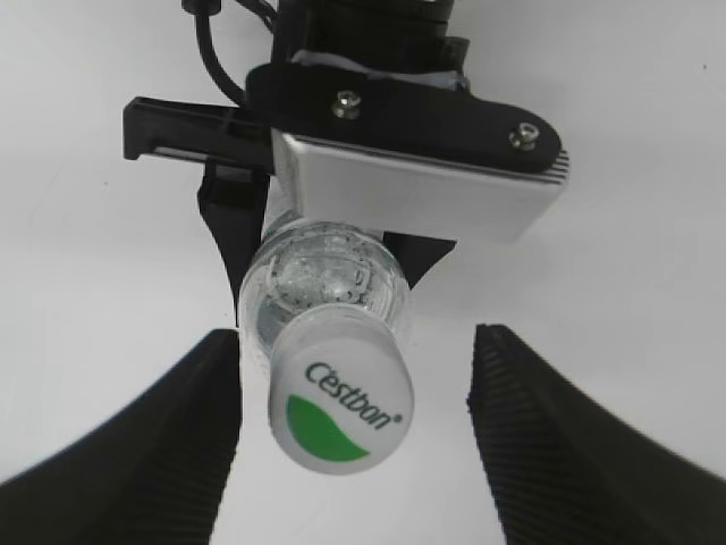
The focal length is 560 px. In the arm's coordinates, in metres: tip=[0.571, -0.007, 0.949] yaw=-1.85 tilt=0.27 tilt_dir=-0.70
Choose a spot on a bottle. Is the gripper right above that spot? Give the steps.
Bottle: pixel (322, 279)
Going straight down, the gripper lands at: (360, 368)
Error right in the image ≈ -0.004 m
Error up in the image ≈ 0.007 m
Image right, in the arm's axes = (cos(yaw), sin(yaw)) = (cos(-1.85), sin(-1.85)) = (-0.276, -0.961)
Image up, in the arm's axes = (-sin(yaw), cos(yaw)) = (0.961, -0.276)
Move = error right * image right + error up * image up = -0.004 * (-0.276, -0.961) + 0.007 * (0.961, -0.276) = (0.008, 0.002) m
Target = tip + move = (0.571, -0.007) + (0.008, 0.002) = (0.579, -0.005) m
Distance to move = sqrt(0.008^2 + 0.002^2) = 0.008 m
Lined up (within 0.02 m)? 0.008 < 0.02, so yes
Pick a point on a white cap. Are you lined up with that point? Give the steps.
White cap: pixel (339, 403)
Going straight down, the gripper lands at: (360, 368)
Error right in the image ≈ -0.005 m
Error up in the image ≈ -0.005 m
Image right, in the arm's axes = (cos(yaw), sin(yaw)) = (cos(-1.85), sin(-1.85)) = (-0.276, -0.961)
Image up, in the arm's axes = (-sin(yaw), cos(yaw)) = (0.961, -0.276)
Move = error right * image right + error up * image up = -0.005 * (-0.276, -0.961) + (-0.005) * (0.961, -0.276) = (-0.003, 0.006) m
Target = tip + move = (0.571, -0.007) + (-0.003, 0.006) = (0.568, -0.001) m
Distance to move = sqrt((-0.003)^2 + 0.006^2) = 0.007 m
Lined up (within 0.02 m)? 0.007 < 0.02, so yes
